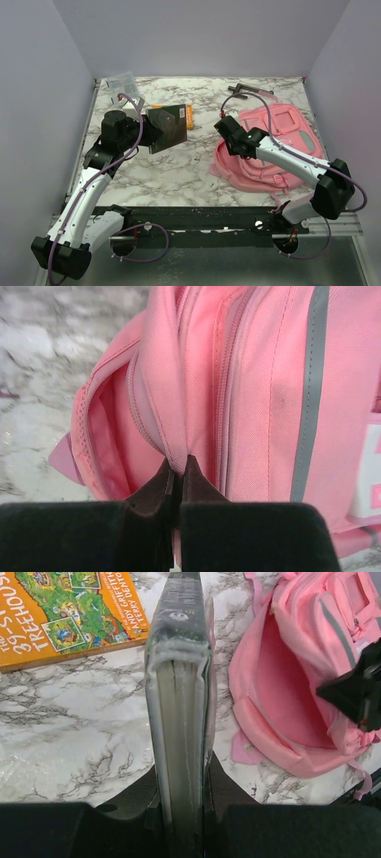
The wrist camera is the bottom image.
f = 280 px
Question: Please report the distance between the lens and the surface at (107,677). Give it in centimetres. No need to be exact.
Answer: 39 centimetres

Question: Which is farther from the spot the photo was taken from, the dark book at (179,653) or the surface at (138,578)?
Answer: the surface at (138,578)

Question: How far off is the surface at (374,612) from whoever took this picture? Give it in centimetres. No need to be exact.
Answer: 54 centimetres

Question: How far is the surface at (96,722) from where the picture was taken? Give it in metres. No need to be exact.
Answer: 0.37 metres

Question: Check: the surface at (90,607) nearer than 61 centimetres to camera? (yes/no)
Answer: yes

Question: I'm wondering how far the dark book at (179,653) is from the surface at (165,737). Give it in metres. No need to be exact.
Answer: 0.02 metres

